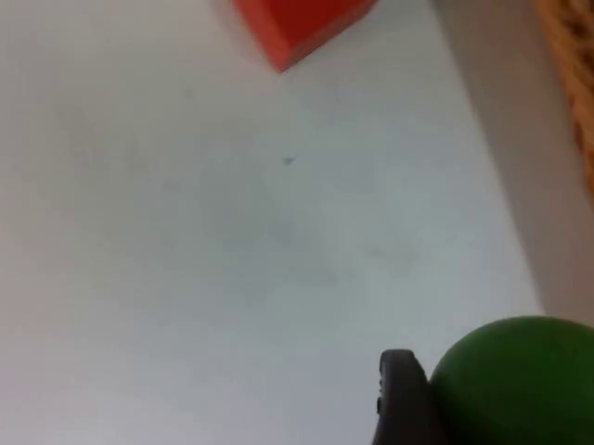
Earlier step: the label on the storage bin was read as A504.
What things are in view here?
A red block-like object, a rounded green object, a black part beside it, a brown woven-looking item and a pale surface.
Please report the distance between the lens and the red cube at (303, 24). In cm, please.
21.2
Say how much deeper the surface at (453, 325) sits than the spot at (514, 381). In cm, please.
17.9
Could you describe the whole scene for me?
The view shows a mostly empty, pale surface with a red, block-like object at the top. A rounded green object with a black part beside it is at the bottom right, and something brown and woven-looking is at the right edge. The picture is rather blurry.
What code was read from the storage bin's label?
A504
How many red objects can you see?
There is one red object.
